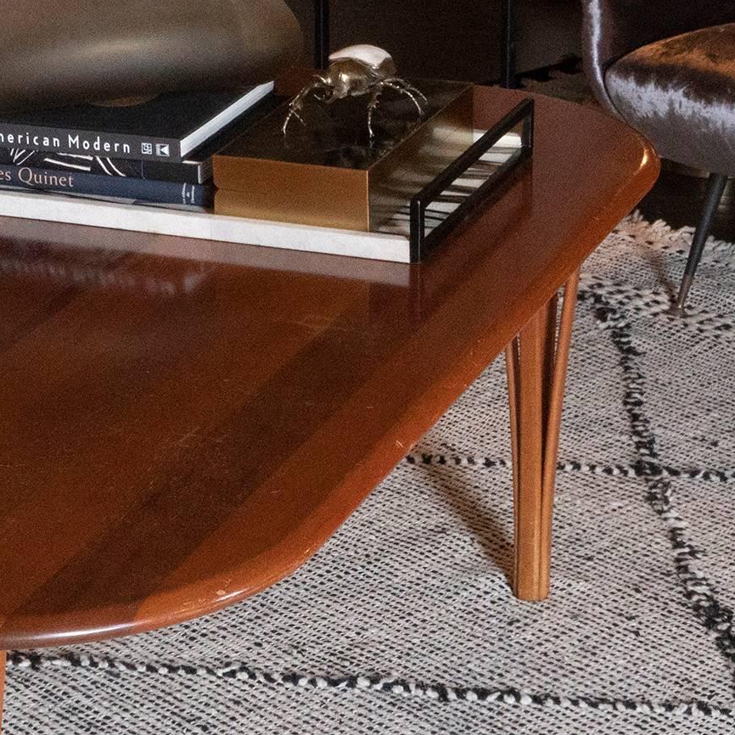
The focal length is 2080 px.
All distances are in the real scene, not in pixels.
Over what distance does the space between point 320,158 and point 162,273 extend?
0.52ft

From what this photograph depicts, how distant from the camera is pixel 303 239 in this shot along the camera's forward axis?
167 cm

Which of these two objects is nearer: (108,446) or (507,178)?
(108,446)

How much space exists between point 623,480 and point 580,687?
1.41 ft

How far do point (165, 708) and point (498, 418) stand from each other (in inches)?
27.4

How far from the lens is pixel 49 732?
1876 mm

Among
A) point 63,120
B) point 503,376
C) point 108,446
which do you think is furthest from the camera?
point 503,376

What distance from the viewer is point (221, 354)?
1496mm

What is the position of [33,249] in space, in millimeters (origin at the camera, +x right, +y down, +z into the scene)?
(-271, -95, 1686)

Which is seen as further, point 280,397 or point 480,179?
point 480,179

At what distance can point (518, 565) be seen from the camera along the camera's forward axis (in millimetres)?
2089

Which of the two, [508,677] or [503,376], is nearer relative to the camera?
[508,677]

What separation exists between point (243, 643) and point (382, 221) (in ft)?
1.78

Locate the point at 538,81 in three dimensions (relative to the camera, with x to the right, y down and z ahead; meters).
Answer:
(0.30, -0.50, 3.66)

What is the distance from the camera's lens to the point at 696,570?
215 cm

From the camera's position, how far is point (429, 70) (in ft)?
12.2

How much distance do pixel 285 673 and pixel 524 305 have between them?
0.55m

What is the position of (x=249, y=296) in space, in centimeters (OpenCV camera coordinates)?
(-9, -5, 160)

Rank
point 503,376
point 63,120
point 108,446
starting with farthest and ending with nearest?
point 503,376
point 63,120
point 108,446

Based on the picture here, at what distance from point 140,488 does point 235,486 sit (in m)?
0.06

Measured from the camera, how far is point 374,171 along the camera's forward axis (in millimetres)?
1656

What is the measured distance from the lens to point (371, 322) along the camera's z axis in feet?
5.08

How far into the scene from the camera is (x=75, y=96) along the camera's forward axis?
1759 mm
